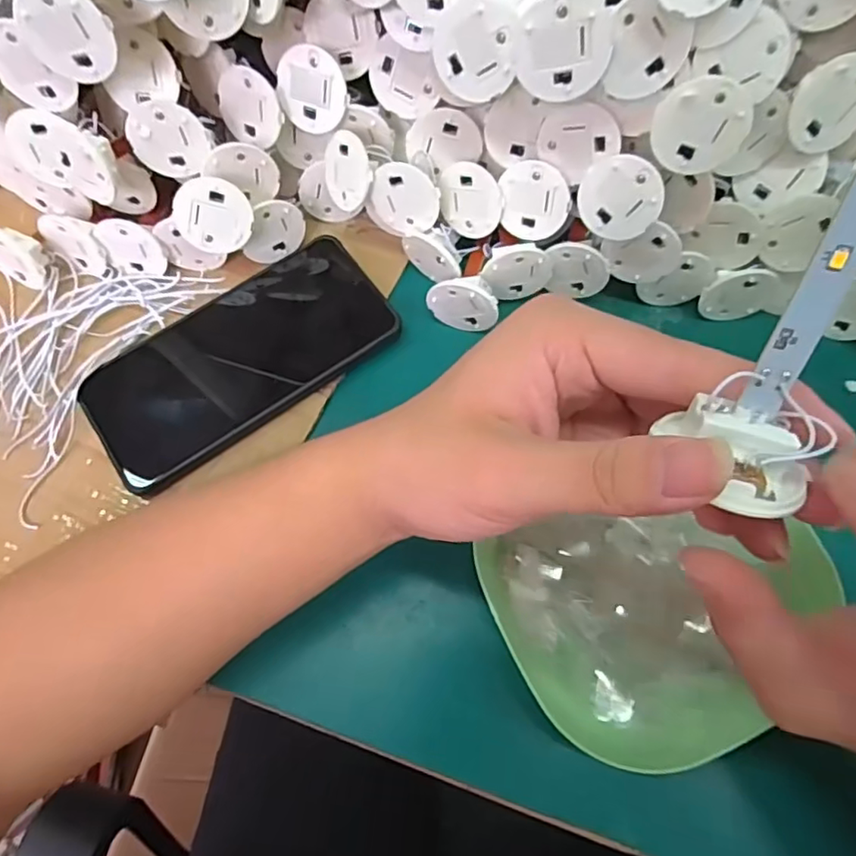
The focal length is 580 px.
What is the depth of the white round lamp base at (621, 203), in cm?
27.8
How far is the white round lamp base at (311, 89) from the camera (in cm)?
29.8
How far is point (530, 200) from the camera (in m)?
0.296
